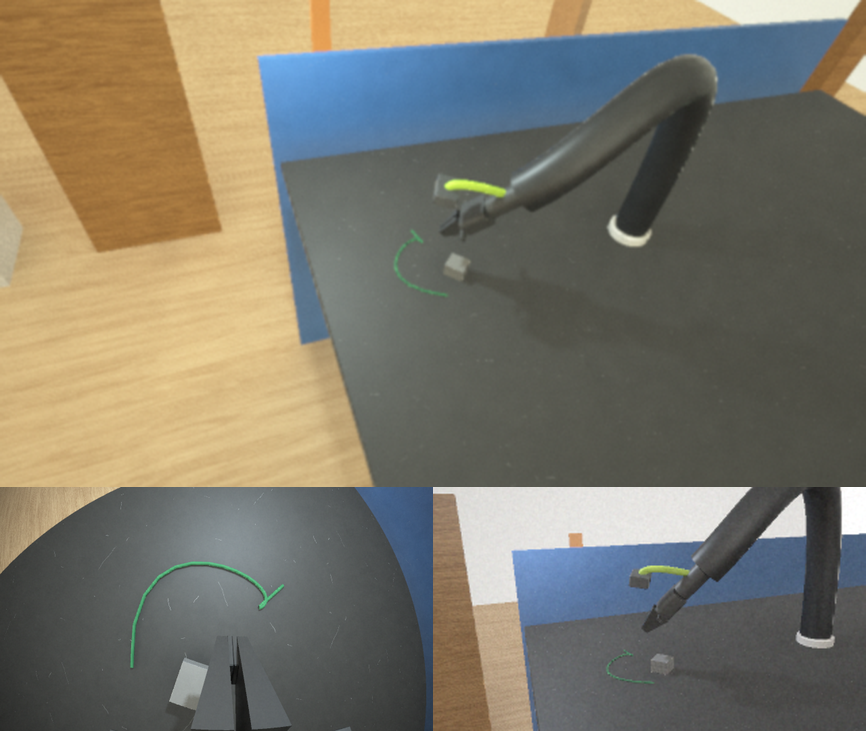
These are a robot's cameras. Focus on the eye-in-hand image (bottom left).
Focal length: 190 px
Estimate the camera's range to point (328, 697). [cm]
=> 19 cm
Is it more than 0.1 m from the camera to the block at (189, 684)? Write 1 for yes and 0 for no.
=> 1
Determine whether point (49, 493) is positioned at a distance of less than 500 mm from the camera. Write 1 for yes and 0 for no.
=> 0
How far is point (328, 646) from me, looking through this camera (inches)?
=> 8 in
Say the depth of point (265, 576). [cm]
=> 21 cm
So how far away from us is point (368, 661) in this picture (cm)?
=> 21 cm
